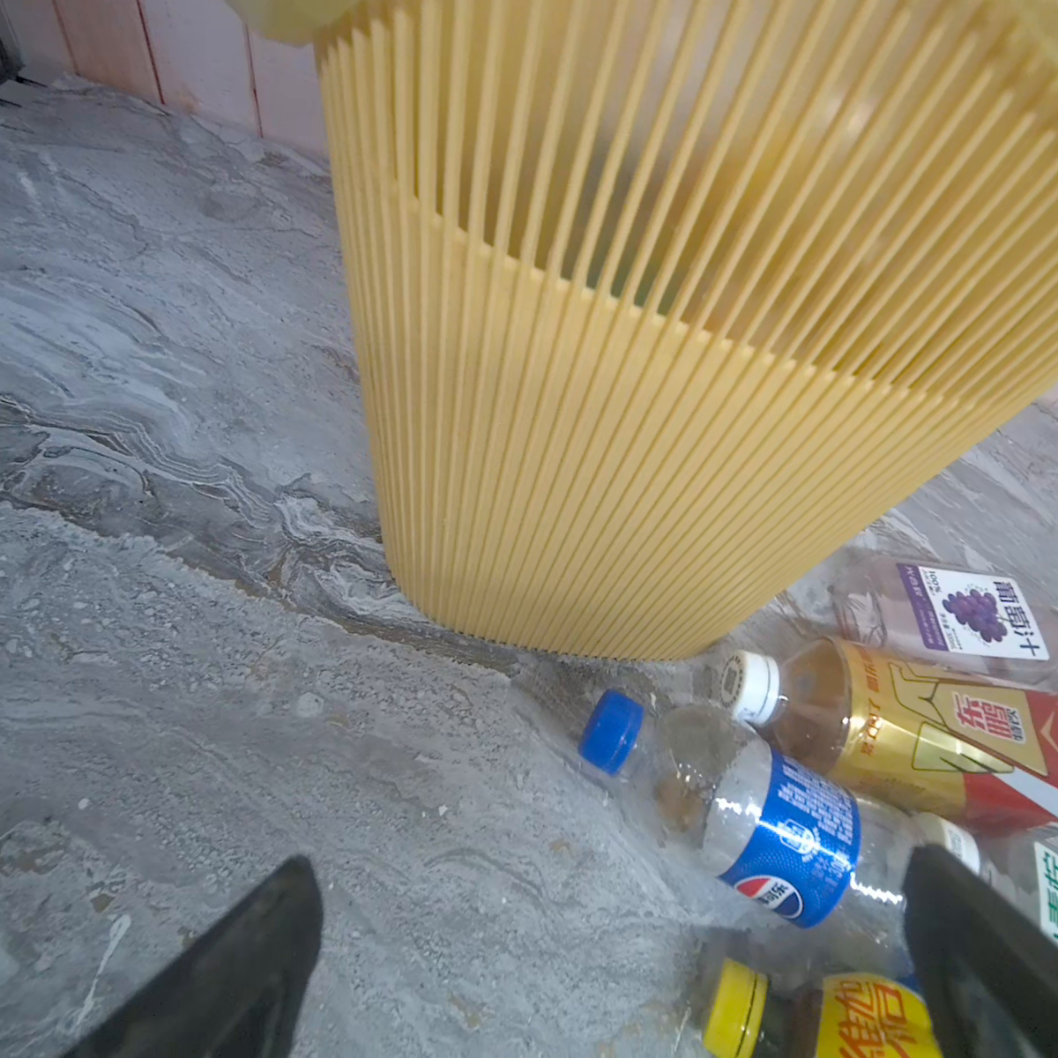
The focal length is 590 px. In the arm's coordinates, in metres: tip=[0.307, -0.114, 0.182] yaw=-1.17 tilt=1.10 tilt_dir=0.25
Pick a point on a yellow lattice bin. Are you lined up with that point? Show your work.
Yellow lattice bin: pixel (700, 367)
Going straight down, the gripper lands at: (472, 953)
Offset right in the image ~ 0.017 m
Offset up in the image ~ 0.098 m
Image right, in the arm's axes = (cos(yaw), sin(yaw)) = (cos(-1.17), sin(-1.17)) = (0.390, -0.921)
Image up, in the arm's axes = (-sin(yaw), cos(yaw)) = (0.921, 0.390)
Move = offset right * image right + offset up * image up = 0.017 * (0.390, -0.921) + 0.098 * (0.921, 0.390) = (0.097, 0.023) m
Goal = tip + move = (0.307, -0.114) + (0.097, 0.023) = (0.404, -0.091) m
Distance to move = sqrt(0.097**2 + 0.023**2) = 0.100 m
Lined up (within 0.02 m)? 0.100 >= 0.02, so no
